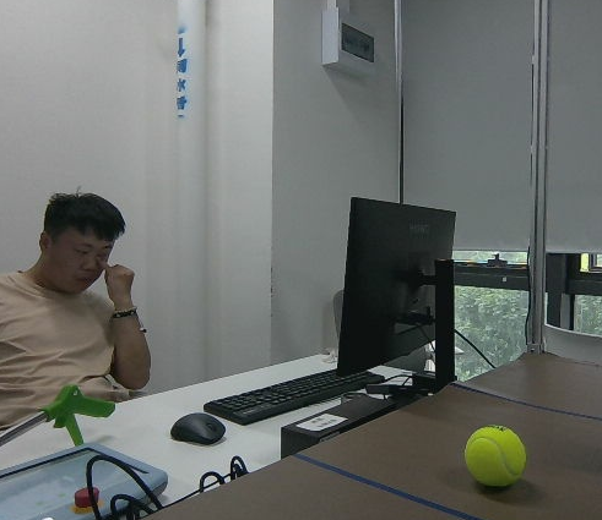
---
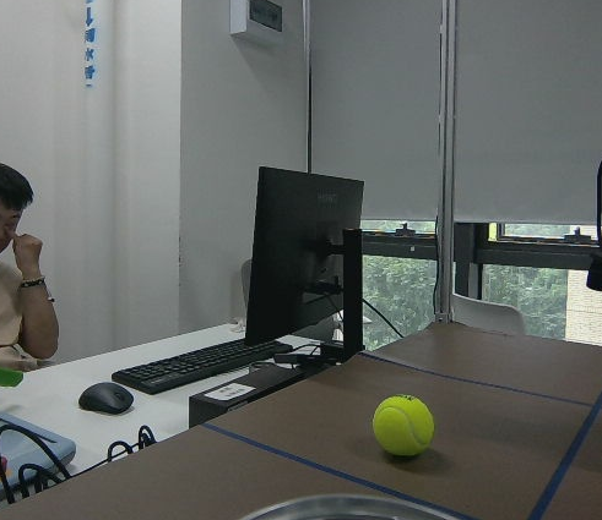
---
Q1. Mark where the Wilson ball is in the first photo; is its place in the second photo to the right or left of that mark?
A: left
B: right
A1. A: left

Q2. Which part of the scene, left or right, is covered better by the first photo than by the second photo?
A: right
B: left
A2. B: left

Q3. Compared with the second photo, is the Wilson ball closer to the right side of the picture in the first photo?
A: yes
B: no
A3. A: yes

